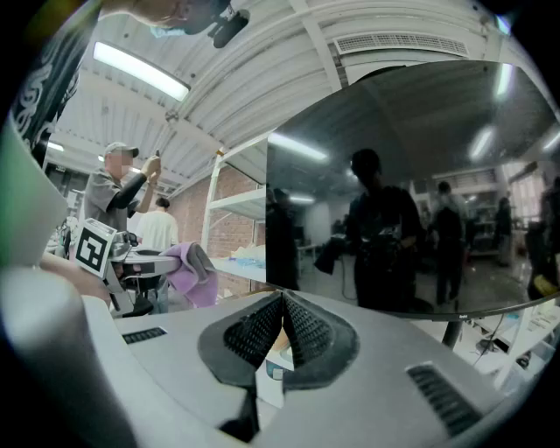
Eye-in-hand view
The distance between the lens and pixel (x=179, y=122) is 1.37 meters.
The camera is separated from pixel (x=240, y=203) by 0.83 meters.
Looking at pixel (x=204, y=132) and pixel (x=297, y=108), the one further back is pixel (x=204, y=132).
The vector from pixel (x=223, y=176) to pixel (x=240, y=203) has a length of 1.63 meters.
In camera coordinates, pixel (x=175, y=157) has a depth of 2.20 meters.
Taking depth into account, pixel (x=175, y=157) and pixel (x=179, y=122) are 1.14 meters apart.
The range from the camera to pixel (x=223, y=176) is 2.09 meters.
